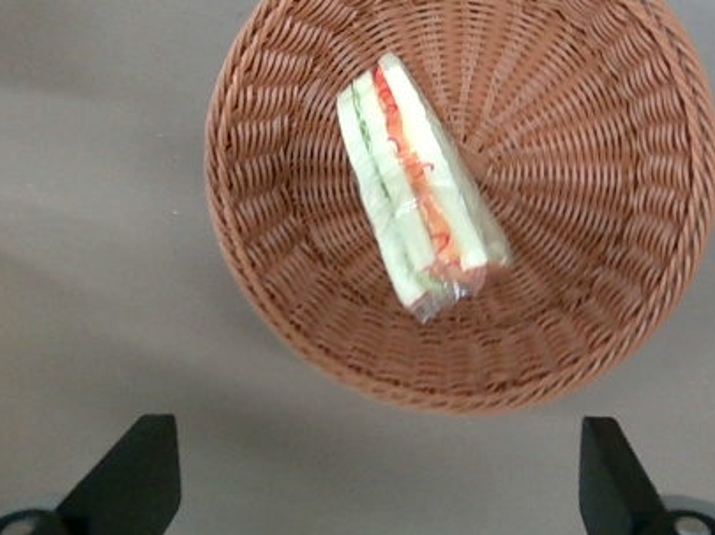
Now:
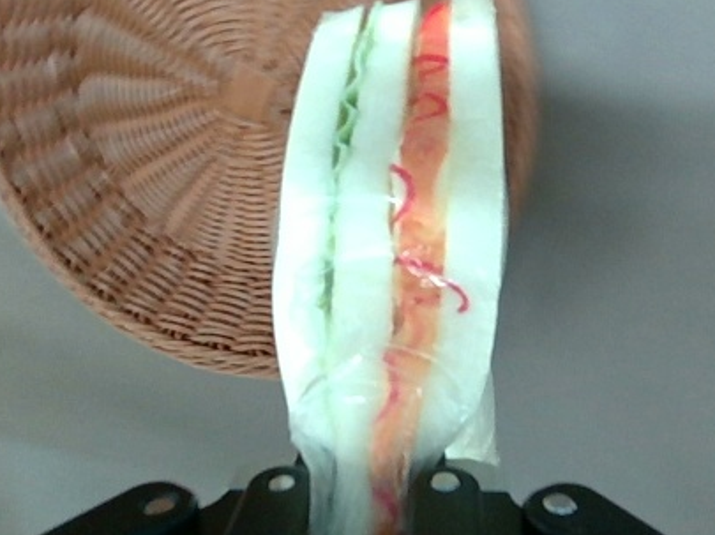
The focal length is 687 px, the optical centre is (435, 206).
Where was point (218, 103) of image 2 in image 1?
hidden
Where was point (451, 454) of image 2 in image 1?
moved
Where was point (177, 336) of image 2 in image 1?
[360, 370]
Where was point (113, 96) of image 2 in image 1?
[322, 155]
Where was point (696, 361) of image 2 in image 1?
out of view
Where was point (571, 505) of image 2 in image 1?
on the gripper
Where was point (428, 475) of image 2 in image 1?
on the gripper
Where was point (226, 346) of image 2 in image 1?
[403, 382]
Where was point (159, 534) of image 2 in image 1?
on the gripper
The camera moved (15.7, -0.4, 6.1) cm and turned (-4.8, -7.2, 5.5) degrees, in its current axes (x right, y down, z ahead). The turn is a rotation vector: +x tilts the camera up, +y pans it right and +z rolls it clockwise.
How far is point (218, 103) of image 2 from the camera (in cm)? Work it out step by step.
Match in image 1: hidden, so can't triangulate
Estimated depth ≈ 36.9 cm
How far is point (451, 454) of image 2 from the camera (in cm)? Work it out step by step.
Match in image 1: it moved, so can't triangulate
Estimated depth ≈ 12.8 cm
